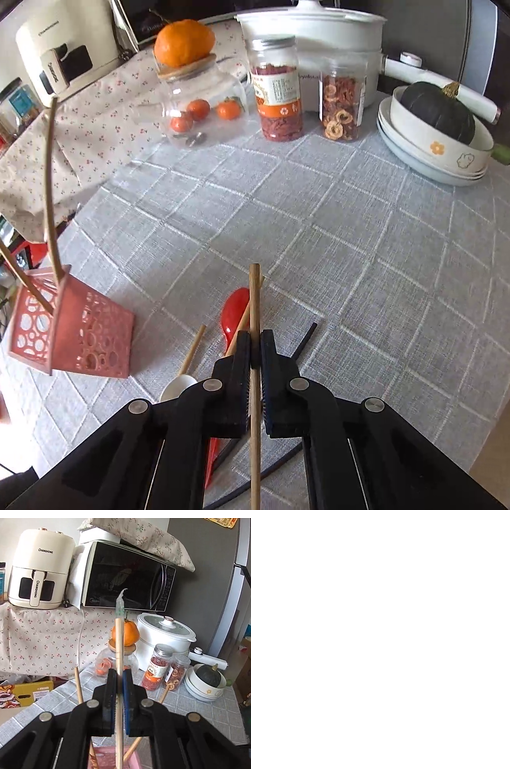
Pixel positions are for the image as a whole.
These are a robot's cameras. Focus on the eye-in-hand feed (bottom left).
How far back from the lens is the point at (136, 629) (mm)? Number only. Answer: 424
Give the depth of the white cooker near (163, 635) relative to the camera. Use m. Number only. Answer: 0.469
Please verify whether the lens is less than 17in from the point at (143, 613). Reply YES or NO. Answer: NO
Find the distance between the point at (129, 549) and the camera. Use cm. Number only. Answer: 49.7
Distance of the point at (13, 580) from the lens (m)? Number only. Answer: 0.392
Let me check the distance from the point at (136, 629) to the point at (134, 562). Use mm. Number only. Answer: 302
